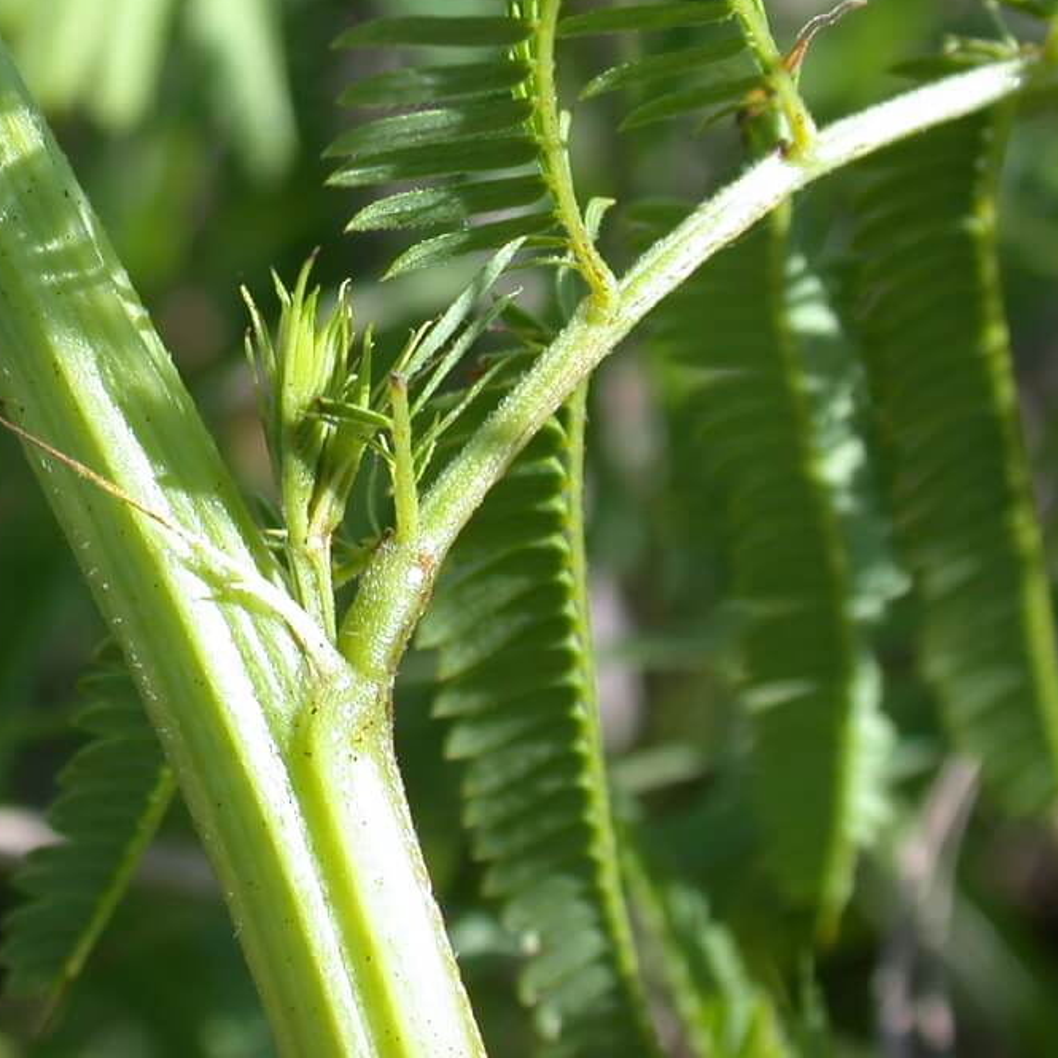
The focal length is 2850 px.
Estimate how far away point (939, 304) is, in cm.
18.6
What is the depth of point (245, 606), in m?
0.150
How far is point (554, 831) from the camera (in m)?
0.178
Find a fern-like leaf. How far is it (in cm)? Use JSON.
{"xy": [781, 549], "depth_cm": 19.2}
